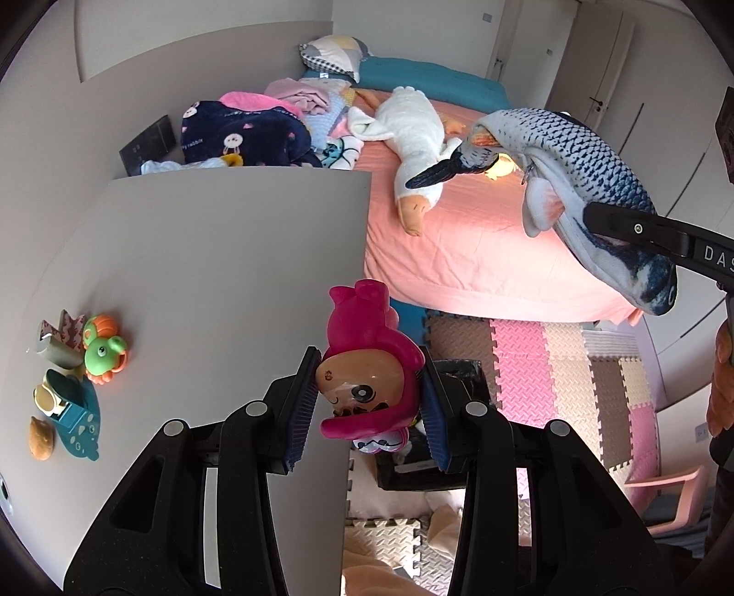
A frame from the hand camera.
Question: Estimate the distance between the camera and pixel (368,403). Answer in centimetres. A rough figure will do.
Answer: Along the camera's viewing axis, pixel (368,403) is 9 centimeters out.

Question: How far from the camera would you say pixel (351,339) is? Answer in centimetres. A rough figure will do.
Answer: The depth at pixel (351,339) is 10 centimeters.

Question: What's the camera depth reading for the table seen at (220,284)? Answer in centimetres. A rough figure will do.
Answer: From the lens, the table seen at (220,284) is about 23 centimeters away.

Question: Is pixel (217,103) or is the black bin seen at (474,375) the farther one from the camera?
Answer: Of pixel (217,103) and the black bin seen at (474,375), the one with the larger depth is the black bin seen at (474,375).

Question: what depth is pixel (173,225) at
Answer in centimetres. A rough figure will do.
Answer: Along the camera's viewing axis, pixel (173,225) is 27 centimeters out.

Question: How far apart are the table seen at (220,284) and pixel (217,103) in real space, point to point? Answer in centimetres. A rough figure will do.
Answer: The 3D distance between the table seen at (220,284) and pixel (217,103) comes to 51 centimeters.

